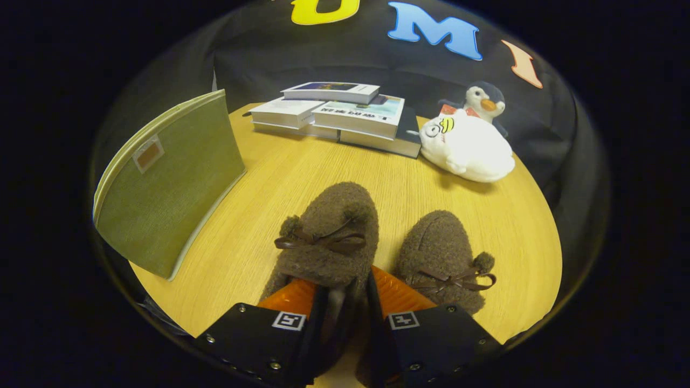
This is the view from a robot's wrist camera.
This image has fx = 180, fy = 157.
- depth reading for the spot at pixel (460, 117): 245 mm
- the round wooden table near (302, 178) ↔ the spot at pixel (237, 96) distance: 803 mm
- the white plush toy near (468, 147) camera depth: 228 mm
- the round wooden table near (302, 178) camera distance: 269 mm
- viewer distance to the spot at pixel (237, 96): 589 mm
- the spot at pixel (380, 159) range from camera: 301 mm
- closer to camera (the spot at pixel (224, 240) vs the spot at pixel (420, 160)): the spot at pixel (224, 240)
